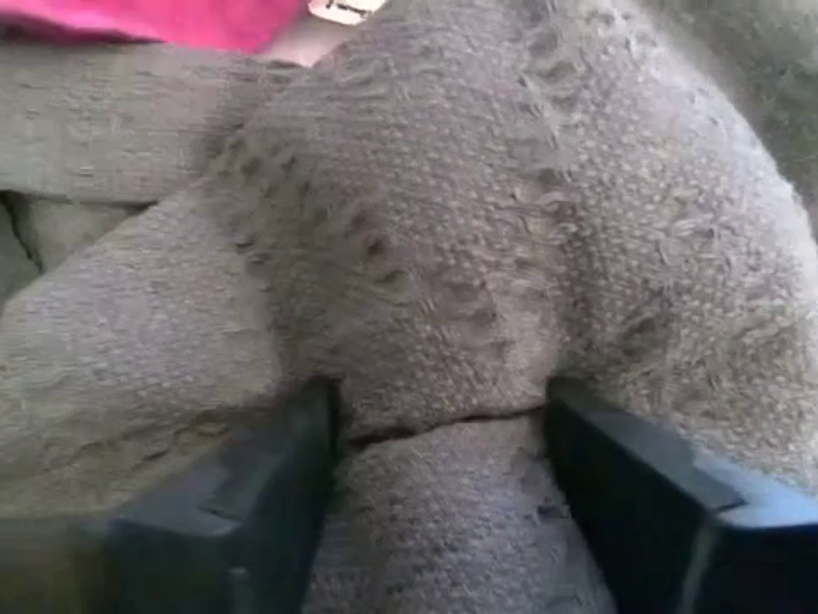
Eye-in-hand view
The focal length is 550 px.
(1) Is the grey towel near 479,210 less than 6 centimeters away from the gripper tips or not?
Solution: Yep.
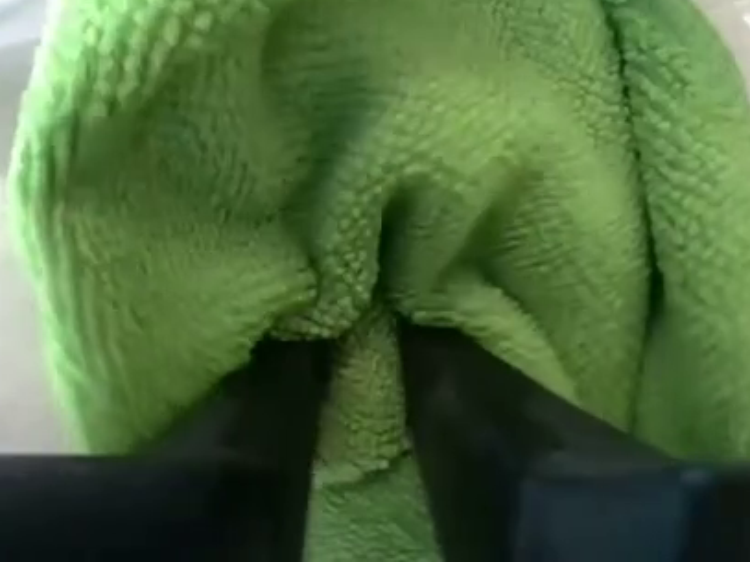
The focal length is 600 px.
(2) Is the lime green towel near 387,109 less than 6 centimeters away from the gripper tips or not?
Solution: Yep.
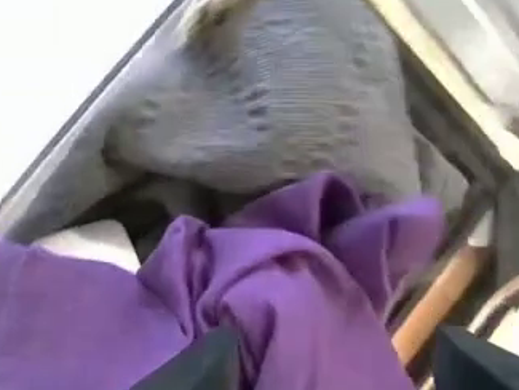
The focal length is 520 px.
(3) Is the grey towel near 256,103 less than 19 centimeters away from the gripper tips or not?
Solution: Yep.
